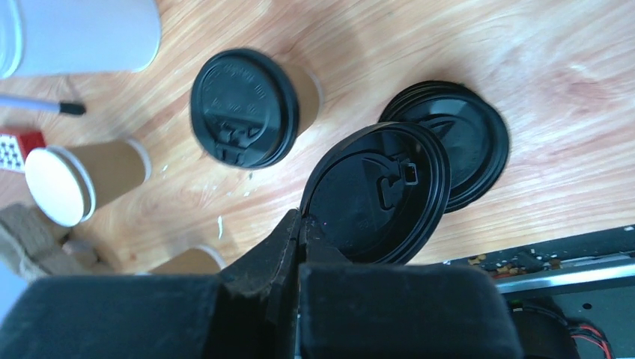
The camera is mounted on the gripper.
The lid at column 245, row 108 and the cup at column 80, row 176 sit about 9 in from each other.
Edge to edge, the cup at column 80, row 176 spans 3 in.
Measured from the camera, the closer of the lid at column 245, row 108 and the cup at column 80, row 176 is the lid.
